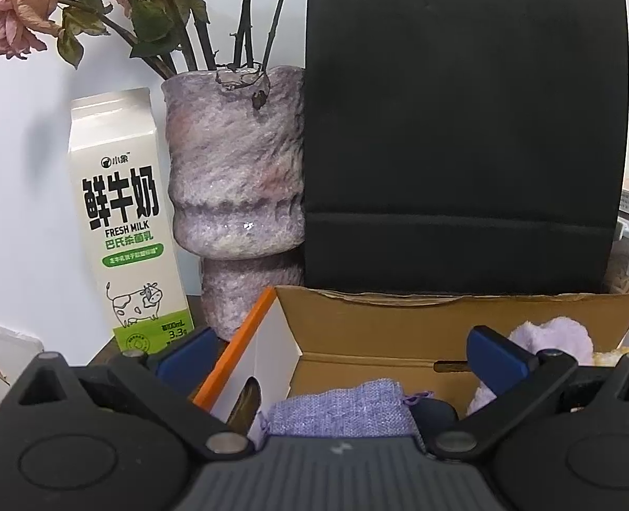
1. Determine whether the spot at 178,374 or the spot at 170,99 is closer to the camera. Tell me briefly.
The spot at 178,374, I think.
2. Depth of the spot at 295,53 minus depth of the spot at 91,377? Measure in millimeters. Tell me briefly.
Roughly 272 millimetres.
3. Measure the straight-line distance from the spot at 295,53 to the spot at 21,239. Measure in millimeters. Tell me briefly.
Straight line: 529 millimetres.
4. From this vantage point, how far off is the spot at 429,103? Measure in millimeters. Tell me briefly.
Roughly 256 millimetres.
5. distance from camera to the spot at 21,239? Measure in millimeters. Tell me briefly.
The camera is 518 millimetres from the spot at 21,239.
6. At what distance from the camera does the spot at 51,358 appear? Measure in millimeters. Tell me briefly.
That's 82 millimetres.
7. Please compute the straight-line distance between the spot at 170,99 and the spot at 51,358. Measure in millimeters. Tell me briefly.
Somewhere around 248 millimetres.
